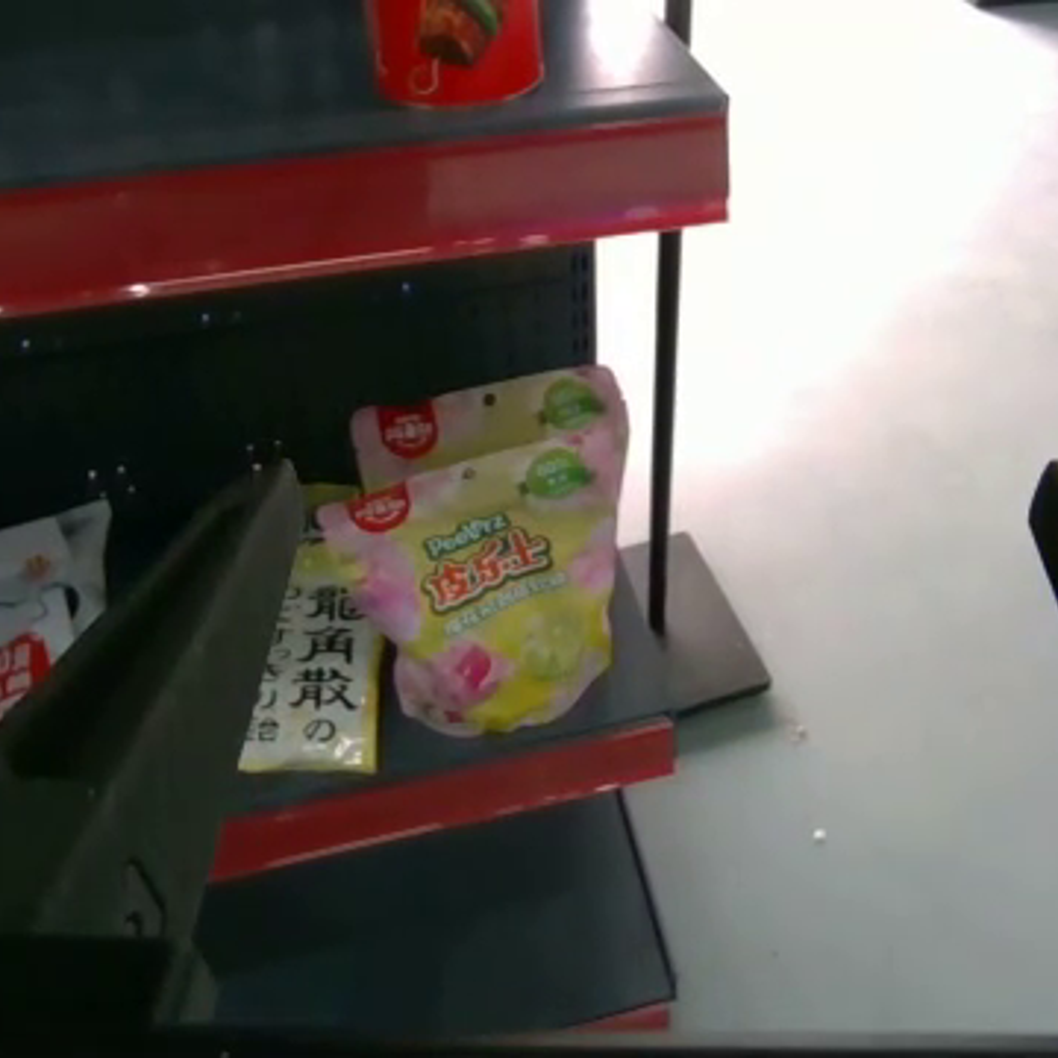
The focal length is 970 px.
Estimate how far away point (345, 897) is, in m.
0.980
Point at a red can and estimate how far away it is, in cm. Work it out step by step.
Pixel: (456, 45)
Endpoints: (374, 52), (542, 52)
Size in the image = 542 - 374 = 168 px
True size: about 6.1 cm
Distance = focal length * true size / size in the image = 970 * 6.1 / 168 = 35.2 cm
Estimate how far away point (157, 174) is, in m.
0.324
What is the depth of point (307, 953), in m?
0.947
